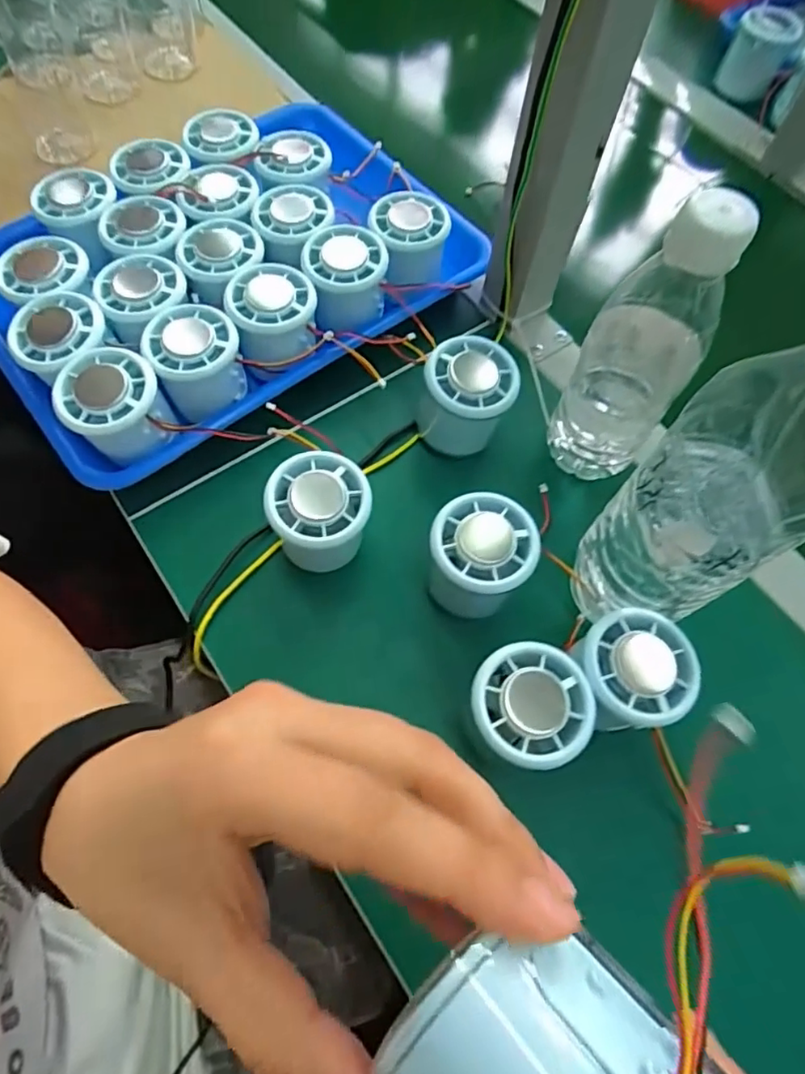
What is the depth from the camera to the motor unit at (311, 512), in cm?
33.4
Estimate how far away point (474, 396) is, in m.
0.34
